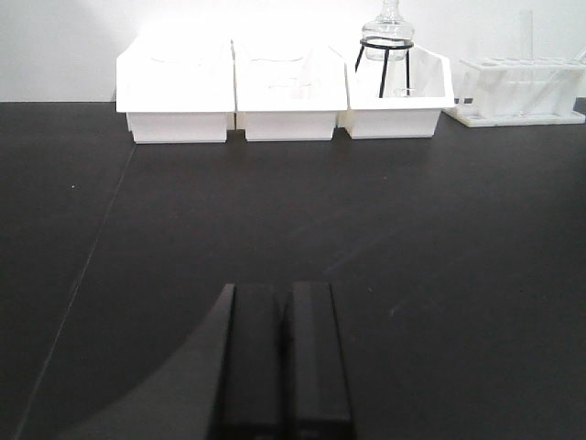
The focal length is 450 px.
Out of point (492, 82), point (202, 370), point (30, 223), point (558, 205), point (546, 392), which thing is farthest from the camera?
point (492, 82)

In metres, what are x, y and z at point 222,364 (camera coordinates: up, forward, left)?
(-0.029, 0.081, 0.010)

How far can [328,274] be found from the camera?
39.2 centimetres

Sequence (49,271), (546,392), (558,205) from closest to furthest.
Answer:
(546,392)
(49,271)
(558,205)

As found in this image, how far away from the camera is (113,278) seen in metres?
0.381

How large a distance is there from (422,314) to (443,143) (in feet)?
1.294

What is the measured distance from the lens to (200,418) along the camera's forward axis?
0.066m

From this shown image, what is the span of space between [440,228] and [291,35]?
486 millimetres

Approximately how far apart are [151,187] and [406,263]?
299mm

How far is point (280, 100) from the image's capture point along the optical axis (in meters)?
0.623

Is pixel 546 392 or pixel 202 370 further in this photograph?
pixel 546 392

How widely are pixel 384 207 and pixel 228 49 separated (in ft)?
1.076

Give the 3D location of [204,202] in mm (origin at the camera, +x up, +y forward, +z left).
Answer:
(-2, 500, 85)

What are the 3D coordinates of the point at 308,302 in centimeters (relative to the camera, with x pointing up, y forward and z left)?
(-2.3, 10.2, -0.6)

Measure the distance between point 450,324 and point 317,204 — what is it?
20.2 centimetres

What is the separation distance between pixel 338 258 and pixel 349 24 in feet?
1.773

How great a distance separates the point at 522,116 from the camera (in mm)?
767

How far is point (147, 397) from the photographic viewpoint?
0.072 meters

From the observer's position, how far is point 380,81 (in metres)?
0.691

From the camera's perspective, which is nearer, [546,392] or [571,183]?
[546,392]

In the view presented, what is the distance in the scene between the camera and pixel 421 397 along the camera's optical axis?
28.5 cm

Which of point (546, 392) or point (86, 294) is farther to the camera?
point (86, 294)

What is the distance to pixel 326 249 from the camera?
42.6 centimetres
